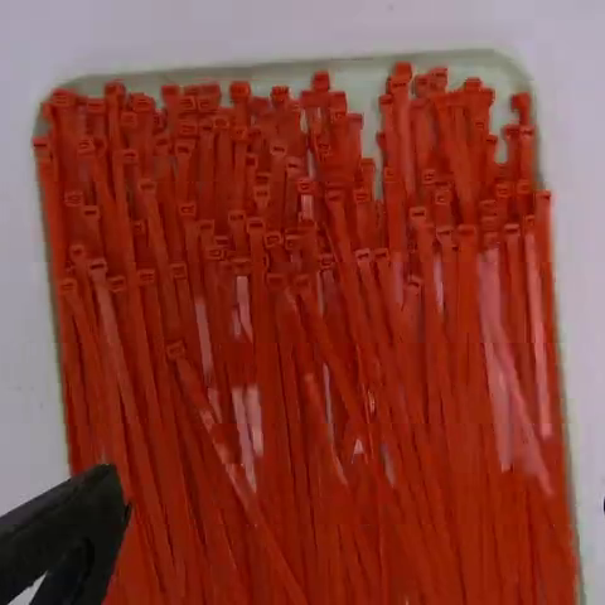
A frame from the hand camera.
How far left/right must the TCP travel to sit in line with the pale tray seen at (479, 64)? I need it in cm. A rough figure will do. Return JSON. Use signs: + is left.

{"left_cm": -6}

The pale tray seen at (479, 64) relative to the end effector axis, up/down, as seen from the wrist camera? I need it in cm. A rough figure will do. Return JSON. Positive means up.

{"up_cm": 7}

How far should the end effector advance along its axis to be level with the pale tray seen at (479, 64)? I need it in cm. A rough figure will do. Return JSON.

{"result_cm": 23}

